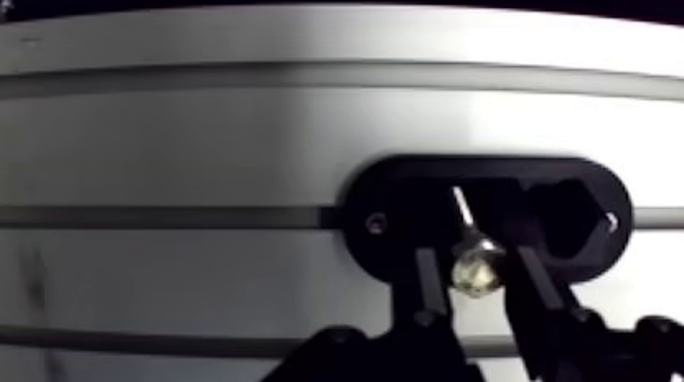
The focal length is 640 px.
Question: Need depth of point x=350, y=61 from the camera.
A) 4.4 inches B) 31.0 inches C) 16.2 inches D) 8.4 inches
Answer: D

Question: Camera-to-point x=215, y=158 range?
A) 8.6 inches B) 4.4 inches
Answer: A

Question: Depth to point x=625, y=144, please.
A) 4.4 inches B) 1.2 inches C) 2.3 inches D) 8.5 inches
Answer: D

